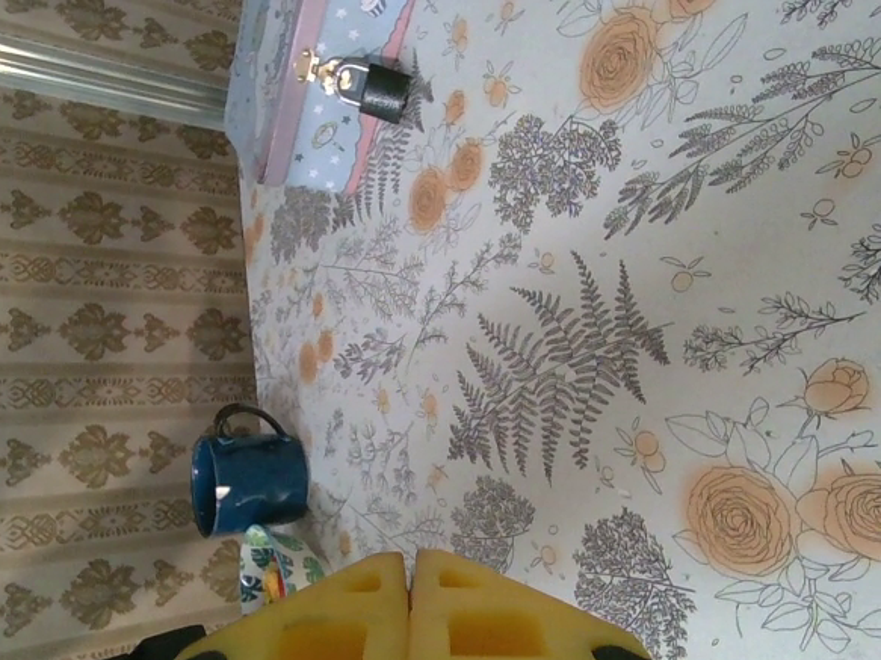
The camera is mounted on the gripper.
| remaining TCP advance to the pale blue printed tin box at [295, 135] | 36.8 centimeters. |
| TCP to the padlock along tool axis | 35.8 centimeters. |
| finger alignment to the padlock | Left 1.6 centimeters and up 7.1 centimeters. |
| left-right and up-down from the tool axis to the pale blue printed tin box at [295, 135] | Left 7.2 centimeters and up 4.2 centimeters. |
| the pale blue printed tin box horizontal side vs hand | Left. |
